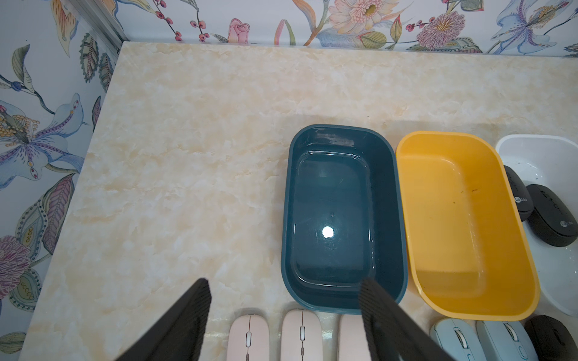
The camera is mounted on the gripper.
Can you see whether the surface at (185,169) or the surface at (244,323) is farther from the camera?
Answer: the surface at (185,169)
